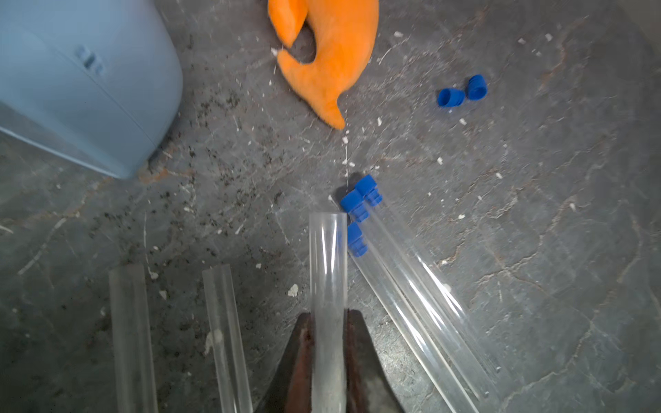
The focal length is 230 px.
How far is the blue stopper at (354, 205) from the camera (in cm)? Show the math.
Actual size ≈ 2.0 cm
Opposite edges: (346, 195), (365, 218)
Apparent size = √((365 - 346)² + (218 - 195)²) = 30 px
Distance = focal length · actual size / apparent size = 230 · 2.0 / 30 = 15.3 cm
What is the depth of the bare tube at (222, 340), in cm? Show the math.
Actual size ≈ 1.6 cm
Opposite edges: (212, 342), (240, 338)
Apparent size = √((240 - 212)² + (342 - 338)²) = 28 px
Distance = focal length · actual size / apparent size = 230 · 1.6 / 28 = 13.1 cm
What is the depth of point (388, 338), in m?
0.15
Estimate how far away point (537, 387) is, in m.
0.17
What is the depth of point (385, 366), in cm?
15.0
